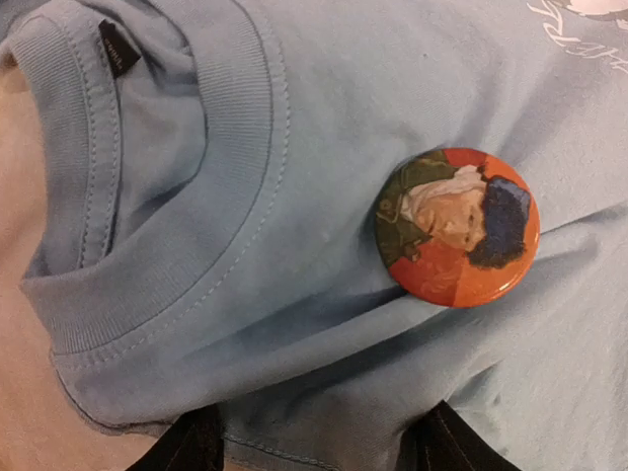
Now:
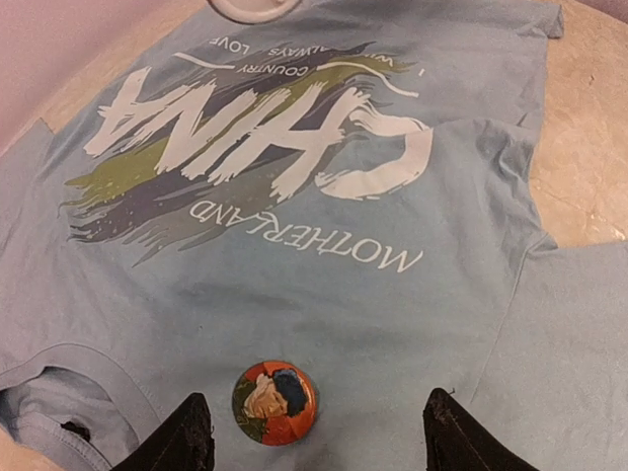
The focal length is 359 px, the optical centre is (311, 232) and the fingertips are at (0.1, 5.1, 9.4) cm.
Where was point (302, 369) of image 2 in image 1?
[536, 204]
